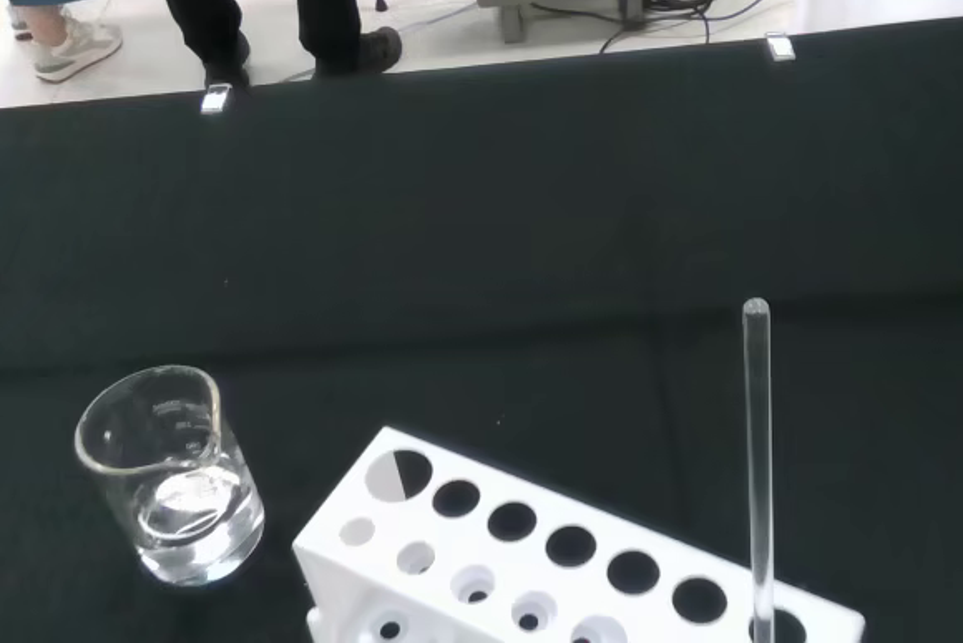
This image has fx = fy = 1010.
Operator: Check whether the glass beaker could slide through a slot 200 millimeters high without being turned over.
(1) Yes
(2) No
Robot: 1
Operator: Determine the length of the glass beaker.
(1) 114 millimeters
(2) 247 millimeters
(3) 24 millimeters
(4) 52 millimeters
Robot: 1
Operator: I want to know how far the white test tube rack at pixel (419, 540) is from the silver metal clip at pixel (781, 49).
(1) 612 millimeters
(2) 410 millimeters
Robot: 1
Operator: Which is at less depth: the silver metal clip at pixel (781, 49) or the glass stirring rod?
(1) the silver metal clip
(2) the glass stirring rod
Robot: 2
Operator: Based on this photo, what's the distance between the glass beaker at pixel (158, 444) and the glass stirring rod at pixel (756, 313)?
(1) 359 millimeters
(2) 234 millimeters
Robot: 1
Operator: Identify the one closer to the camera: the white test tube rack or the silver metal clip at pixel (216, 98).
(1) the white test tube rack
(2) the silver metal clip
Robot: 1
